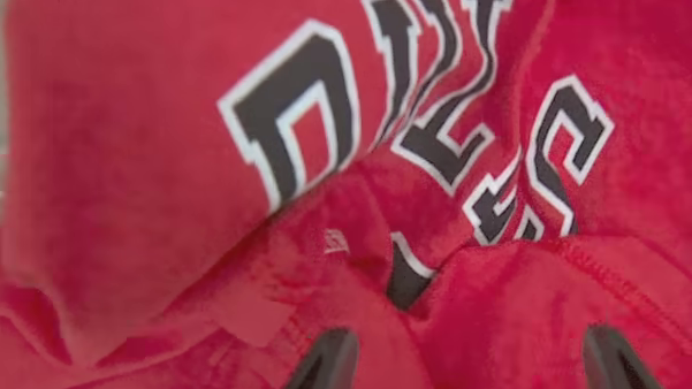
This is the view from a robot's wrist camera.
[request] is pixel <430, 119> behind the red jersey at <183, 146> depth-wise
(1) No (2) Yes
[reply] 2
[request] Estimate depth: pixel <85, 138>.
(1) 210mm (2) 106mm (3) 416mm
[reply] 2
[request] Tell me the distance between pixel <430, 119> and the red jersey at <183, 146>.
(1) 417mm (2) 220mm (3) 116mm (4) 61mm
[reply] 4
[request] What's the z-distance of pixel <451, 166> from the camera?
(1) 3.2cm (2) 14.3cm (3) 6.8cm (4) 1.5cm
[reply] 2
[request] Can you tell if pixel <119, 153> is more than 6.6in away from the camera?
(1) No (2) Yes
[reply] 1
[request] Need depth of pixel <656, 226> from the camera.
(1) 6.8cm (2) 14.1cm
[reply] 2
